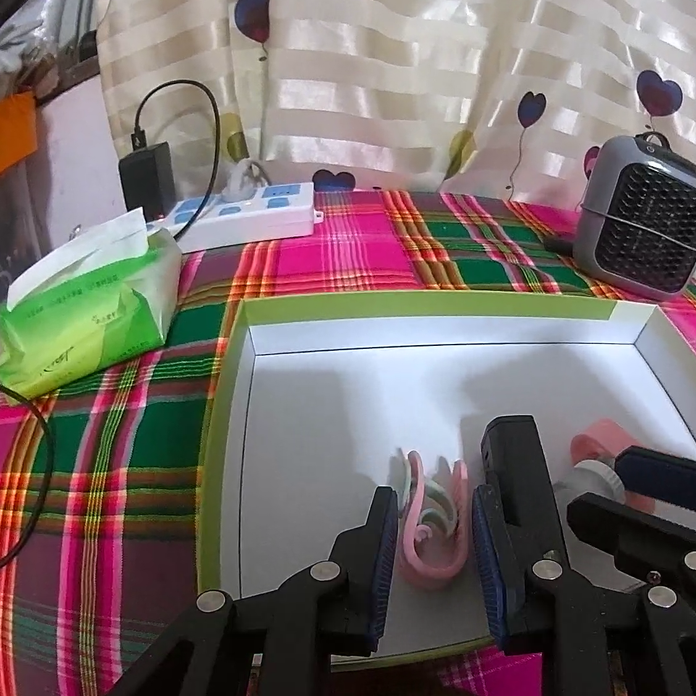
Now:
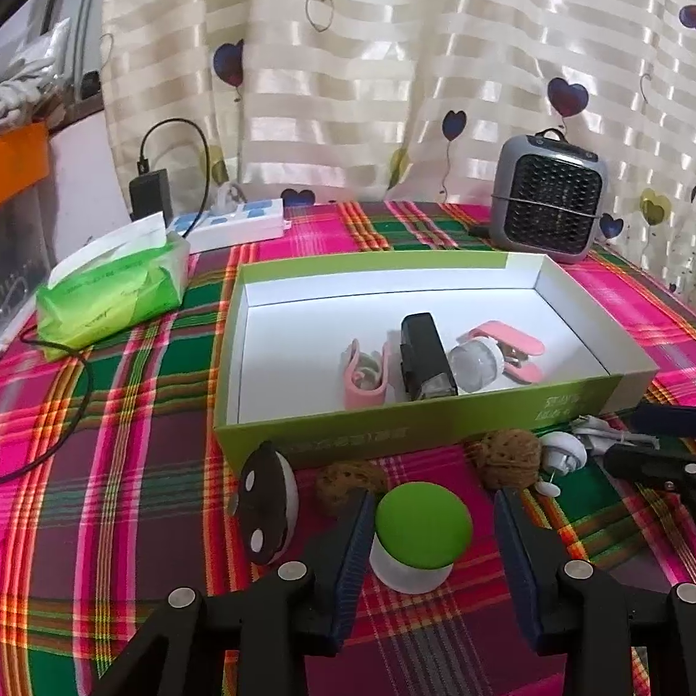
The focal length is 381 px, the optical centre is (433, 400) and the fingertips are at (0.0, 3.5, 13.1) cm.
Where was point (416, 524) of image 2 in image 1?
out of view
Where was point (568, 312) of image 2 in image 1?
[674, 384]
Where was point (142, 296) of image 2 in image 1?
[113, 330]
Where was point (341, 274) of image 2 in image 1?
[389, 318]
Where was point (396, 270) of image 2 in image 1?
[467, 317]
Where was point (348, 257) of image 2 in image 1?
[400, 292]
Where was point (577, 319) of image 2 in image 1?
[685, 395]
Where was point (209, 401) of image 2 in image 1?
[195, 526]
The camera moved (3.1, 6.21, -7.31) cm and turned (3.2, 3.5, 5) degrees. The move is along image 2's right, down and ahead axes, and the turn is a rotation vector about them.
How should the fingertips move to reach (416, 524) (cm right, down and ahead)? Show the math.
Same point in image 1: out of view, so can't triangulate
Depth by eye ≈ 12.3 cm
Right of the camera ≈ -0.6 cm
Down from the camera ≈ 4.2 cm
Offset = (right, down, depth) - fingertips = (-0.6, 4.2, 12.3) - (0.0, 3.5, 13.1) = (-0.6, 0.7, -0.8) cm
If I closed now, would that point be between the fingertips? yes
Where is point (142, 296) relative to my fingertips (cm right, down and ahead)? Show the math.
Same point in image 1: (113, 330)
Lens distortion: too large to triangulate
Depth by eye ≈ 20.6 cm
Right of the camera ≈ -20.8 cm
Down from the camera ≈ -7.4 cm
Offset = (right, down, depth) - fingertips = (-20.8, -7.4, 20.6) - (0.0, 3.5, 13.1) = (-20.8, -10.9, 7.5) cm
If I closed now, would that point be between the fingertips? no
